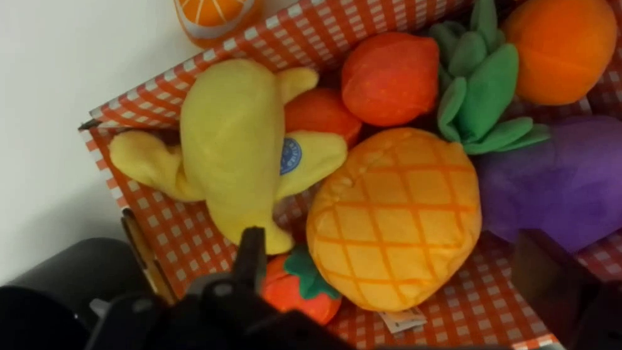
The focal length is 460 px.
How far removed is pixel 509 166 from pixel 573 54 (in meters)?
0.056

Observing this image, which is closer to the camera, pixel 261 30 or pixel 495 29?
pixel 261 30

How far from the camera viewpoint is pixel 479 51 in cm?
22.4

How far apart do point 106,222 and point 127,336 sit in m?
0.270

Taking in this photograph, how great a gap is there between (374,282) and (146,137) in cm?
13.8

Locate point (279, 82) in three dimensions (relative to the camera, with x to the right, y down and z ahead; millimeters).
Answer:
(-16, -48, 239)

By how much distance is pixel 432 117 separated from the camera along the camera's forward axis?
0.243m

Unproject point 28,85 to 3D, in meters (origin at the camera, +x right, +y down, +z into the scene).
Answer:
(-0.203, -0.064, 0.327)

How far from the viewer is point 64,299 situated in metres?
0.256

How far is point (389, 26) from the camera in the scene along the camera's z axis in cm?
24.1

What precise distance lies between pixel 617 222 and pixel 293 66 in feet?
0.563

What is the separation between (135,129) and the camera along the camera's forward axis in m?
0.242

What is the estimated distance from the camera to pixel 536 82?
0.222 m

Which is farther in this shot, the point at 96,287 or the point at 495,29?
the point at 96,287

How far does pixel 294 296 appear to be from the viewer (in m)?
0.252

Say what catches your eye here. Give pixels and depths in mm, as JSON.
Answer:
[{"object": "yellow banana toy", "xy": [233, 146], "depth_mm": 197}, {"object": "purple eggplant", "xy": [579, 178], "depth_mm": 213}]

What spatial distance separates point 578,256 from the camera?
23.0 cm

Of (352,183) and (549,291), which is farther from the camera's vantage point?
(352,183)
